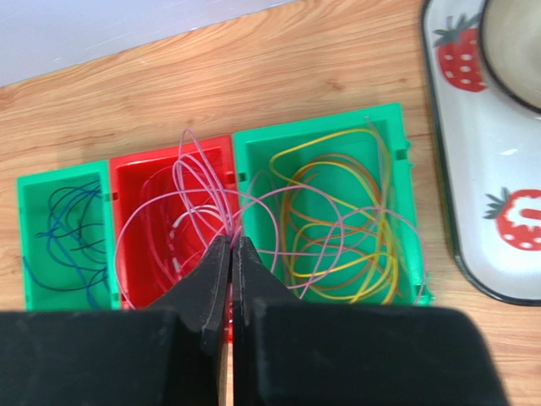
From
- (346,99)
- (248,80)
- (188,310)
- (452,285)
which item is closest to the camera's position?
(188,310)

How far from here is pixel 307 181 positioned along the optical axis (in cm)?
34.2

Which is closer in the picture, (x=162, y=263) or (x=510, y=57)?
(x=510, y=57)

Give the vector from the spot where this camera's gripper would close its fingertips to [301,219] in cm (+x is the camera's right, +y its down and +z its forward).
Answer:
(4.5, -0.1, 19.3)

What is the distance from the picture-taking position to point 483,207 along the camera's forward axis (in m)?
0.305

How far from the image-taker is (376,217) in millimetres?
321

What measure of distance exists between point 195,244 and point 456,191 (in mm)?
240

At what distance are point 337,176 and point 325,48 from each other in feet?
0.392

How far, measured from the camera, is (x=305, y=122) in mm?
266

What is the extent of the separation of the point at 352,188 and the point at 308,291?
10.1 centimetres

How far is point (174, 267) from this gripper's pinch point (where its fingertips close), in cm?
24.4

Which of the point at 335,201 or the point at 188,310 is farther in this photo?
the point at 335,201

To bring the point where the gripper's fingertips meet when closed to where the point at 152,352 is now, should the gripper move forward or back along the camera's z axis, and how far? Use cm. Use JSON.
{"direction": "back", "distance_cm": 11.6}

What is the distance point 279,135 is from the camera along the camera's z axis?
27.0 cm

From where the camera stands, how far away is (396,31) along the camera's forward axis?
0.326 metres

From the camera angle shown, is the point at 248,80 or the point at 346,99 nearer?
the point at 346,99

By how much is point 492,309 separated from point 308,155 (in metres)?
0.192

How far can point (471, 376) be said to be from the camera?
0.032m

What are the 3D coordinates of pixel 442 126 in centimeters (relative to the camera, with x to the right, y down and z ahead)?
(13.7, -6.2, 30.8)

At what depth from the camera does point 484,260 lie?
302 mm

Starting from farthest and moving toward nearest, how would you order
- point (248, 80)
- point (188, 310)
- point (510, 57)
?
1. point (248, 80)
2. point (510, 57)
3. point (188, 310)

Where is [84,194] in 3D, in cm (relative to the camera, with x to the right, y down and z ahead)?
(-21.4, -1.0, 39.5)

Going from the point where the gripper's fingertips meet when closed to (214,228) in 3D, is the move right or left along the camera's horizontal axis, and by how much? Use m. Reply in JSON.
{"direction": "left", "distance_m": 0.040}

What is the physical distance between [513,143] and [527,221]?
0.060m

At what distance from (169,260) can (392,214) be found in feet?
0.722

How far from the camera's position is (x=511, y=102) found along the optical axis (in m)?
0.250

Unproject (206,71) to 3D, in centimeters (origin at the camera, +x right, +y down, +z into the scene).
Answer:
(-6.7, -13.8, 37.5)
